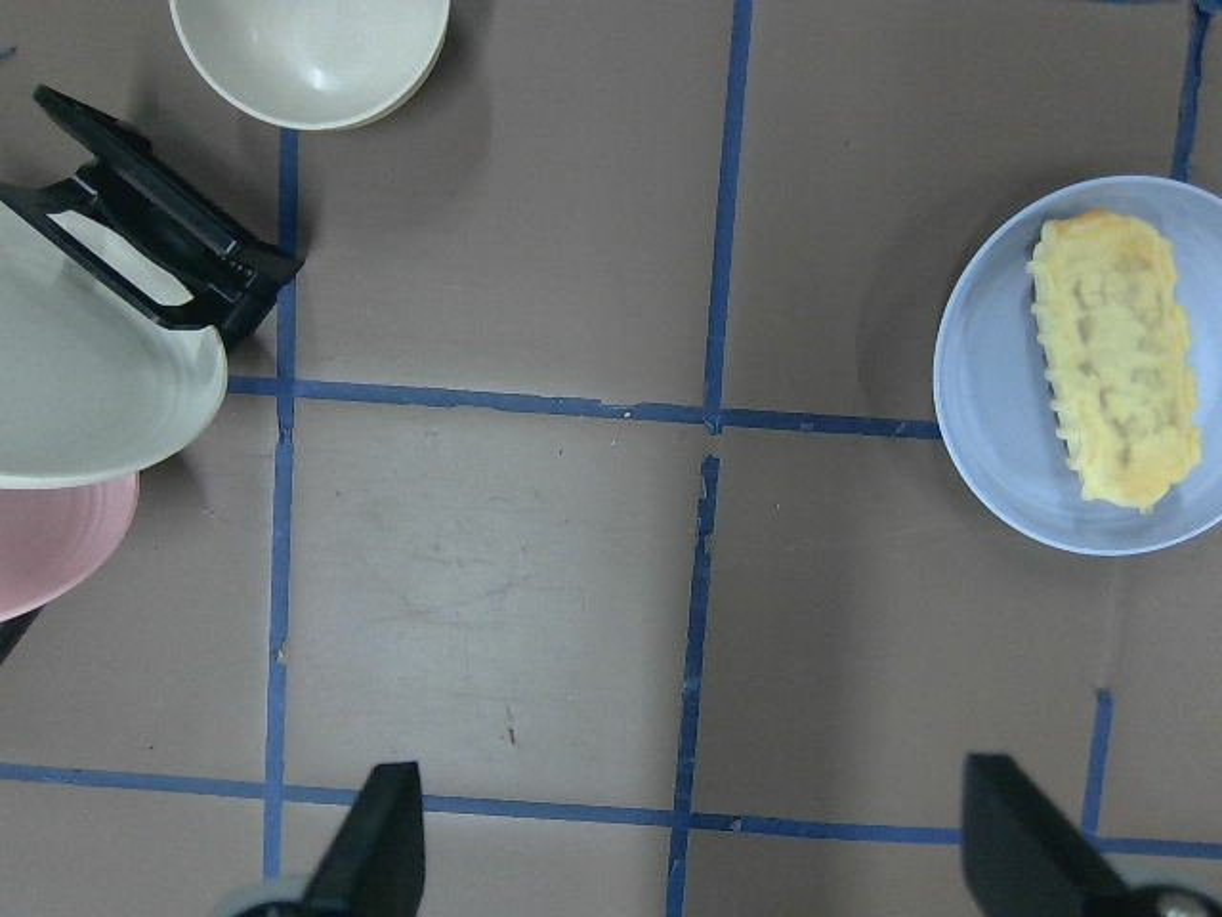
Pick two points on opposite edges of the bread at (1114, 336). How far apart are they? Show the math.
Actual span ~ 15.5 cm
Edges: (1088, 213), (1151, 508)
Span in pixels = sqrt((1151 - 1088)**2 + (508 - 213)**2) = 302 px
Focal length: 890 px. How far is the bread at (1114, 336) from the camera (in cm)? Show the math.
Distance = focal length * actual span / span in pixels = 890 * 15.5 / 302 = 45.7 cm
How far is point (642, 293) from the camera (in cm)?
48.8
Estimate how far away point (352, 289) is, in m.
0.49
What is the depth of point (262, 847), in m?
0.53
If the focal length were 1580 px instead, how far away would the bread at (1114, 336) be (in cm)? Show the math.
Distance = focal length * actual span / span in pixels = 1580 * 15.5 / 302 = 81.1 cm
